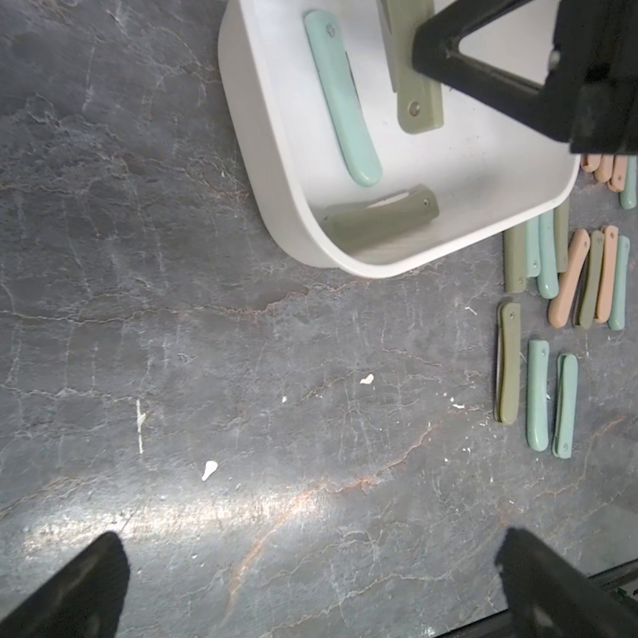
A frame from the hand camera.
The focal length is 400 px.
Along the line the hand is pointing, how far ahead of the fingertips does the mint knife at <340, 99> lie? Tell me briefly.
Estimated 219mm.
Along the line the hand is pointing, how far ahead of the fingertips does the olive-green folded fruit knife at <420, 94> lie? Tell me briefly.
Estimated 154mm.
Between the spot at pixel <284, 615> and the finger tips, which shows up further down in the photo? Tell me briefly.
In the photo, the spot at pixel <284, 615> appears further down.
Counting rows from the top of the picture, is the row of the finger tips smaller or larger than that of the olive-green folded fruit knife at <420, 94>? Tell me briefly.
The row number is larger for the finger tips.
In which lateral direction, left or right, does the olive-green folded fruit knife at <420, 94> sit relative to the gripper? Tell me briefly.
My answer: right.
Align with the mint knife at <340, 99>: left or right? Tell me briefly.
Right, I think.
